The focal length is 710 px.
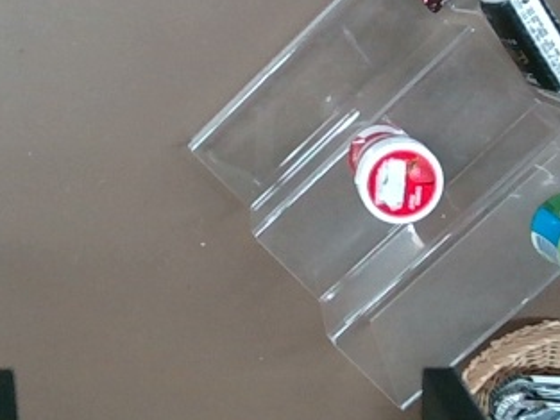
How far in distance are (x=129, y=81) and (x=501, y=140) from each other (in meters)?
0.32

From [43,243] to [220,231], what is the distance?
15.4cm

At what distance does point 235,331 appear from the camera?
644 millimetres

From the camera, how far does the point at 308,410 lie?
2.186ft

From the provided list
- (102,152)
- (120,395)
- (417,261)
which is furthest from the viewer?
(120,395)

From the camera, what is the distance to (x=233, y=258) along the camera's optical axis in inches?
24.65

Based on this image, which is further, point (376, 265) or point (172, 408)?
point (172, 408)

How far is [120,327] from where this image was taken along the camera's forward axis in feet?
2.10

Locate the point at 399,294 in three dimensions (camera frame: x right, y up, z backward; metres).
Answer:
(0.092, -0.064, -0.555)

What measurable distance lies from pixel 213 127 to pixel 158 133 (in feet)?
0.16

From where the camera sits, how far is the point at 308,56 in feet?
1.90

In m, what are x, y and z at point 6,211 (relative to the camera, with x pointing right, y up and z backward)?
(-0.236, -0.001, -0.612)

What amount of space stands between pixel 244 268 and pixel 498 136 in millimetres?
246

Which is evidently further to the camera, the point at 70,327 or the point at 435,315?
the point at 70,327

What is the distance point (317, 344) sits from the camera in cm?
65.0

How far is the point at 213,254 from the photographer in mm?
625

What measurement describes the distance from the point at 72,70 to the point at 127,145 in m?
0.08

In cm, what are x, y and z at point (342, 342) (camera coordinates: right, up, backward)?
(4.8, -10.1, -56.0)

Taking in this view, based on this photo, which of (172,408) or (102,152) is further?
(172,408)

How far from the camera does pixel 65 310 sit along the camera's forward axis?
2.087ft

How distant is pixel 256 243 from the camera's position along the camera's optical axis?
621 millimetres

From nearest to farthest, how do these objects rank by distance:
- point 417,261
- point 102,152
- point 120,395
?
point 417,261
point 102,152
point 120,395

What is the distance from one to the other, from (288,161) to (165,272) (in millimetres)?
146
